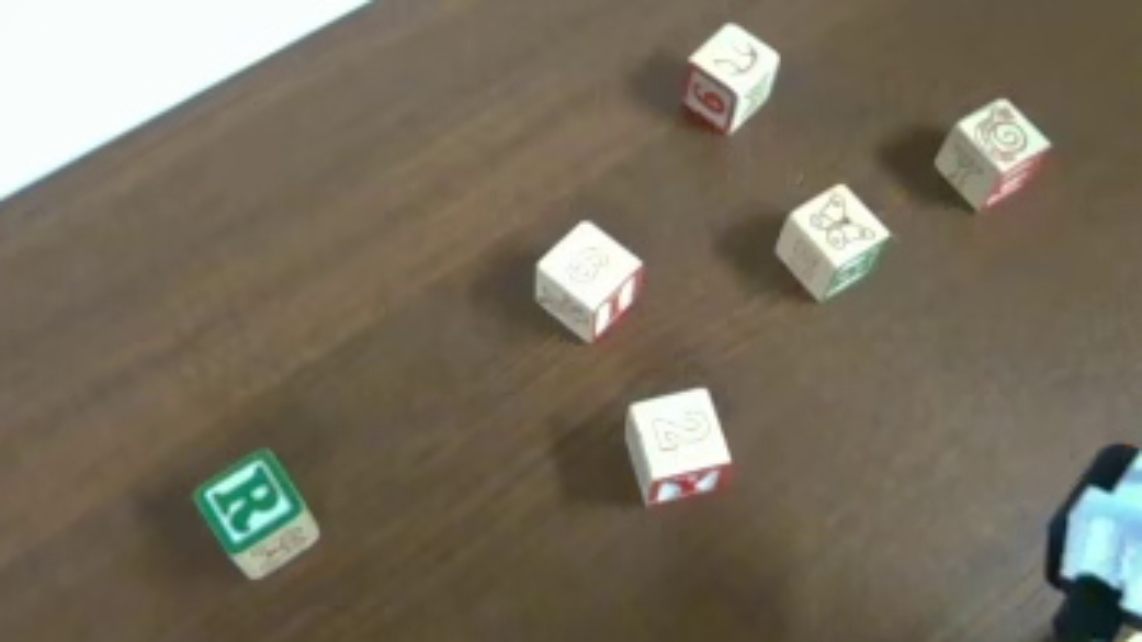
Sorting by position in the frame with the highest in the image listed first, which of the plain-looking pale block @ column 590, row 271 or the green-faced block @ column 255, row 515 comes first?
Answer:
The plain-looking pale block
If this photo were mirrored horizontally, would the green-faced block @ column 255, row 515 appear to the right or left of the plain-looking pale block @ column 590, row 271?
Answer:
Right
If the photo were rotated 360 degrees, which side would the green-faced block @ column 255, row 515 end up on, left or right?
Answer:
Left
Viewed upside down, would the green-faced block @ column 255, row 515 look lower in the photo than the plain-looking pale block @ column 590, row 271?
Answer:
No
